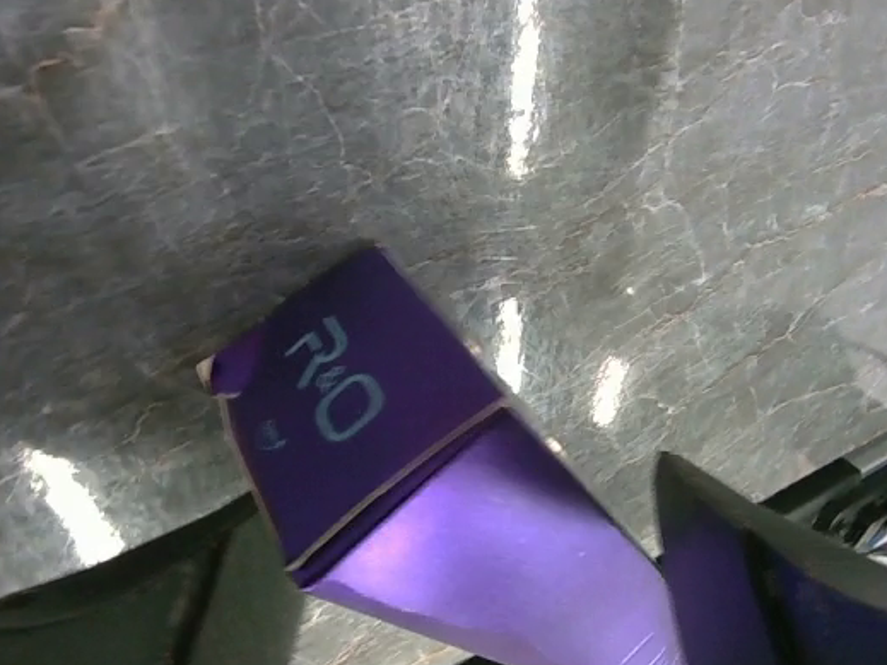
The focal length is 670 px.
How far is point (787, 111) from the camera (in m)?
0.160
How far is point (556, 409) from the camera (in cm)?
18.7
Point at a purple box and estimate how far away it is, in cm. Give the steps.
Position in the image: (424, 513)
Opposite edges: (344, 604), (537, 437)
Apparent size = √((537 − 344)² + (604 − 437)²) = 255 px
True size ≈ 3.8 cm
Depth = focal length × true size / apparent size = 670 × 3.8 / 255 = 10.0 cm
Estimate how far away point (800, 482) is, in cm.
37.0
